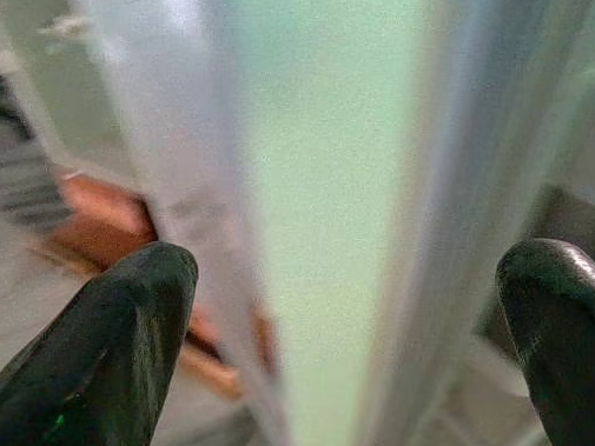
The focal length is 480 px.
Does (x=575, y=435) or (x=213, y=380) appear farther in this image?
(x=213, y=380)

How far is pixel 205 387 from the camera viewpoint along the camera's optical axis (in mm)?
864

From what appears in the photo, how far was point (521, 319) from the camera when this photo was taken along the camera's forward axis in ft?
0.296

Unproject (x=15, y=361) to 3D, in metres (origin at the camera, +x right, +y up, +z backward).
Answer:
(-0.037, -0.018, -0.063)

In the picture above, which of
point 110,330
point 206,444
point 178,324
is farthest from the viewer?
point 206,444

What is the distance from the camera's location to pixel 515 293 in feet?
0.300

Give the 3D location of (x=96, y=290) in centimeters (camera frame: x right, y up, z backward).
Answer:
(-3.1, -1.1, -7.5)

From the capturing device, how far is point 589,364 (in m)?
0.068

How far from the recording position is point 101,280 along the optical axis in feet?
0.259

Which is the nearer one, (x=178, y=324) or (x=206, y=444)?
(x=178, y=324)

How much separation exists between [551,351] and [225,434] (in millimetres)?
843

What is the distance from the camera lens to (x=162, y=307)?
80 mm

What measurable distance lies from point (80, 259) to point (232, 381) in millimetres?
414

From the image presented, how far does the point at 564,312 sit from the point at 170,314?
6.6 cm

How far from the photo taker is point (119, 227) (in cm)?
102.1

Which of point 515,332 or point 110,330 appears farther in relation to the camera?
point 515,332

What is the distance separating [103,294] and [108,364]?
0.045ft

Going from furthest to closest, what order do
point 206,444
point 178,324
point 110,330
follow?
point 206,444 > point 178,324 > point 110,330

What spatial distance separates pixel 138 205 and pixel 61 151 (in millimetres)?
167

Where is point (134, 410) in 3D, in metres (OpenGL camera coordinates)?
(-0.024, -0.028, -0.071)

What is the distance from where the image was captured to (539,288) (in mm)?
82

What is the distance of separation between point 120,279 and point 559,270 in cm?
7.3

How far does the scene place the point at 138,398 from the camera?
72 mm
